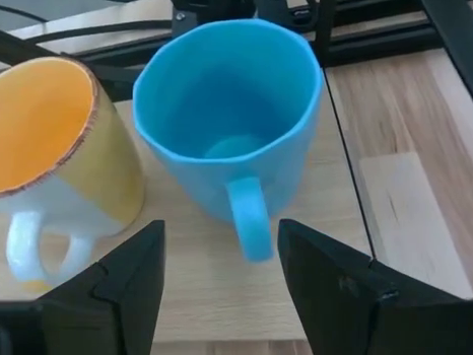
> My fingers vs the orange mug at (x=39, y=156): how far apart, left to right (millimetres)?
Maybe 112 millimetres to the left.
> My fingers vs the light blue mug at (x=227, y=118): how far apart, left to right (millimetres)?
Maybe 14 millimetres to the right.
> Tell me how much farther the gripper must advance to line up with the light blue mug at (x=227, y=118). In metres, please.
Still 0.126 metres.
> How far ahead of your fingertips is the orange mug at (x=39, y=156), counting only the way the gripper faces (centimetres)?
Looks like 11.2 centimetres.
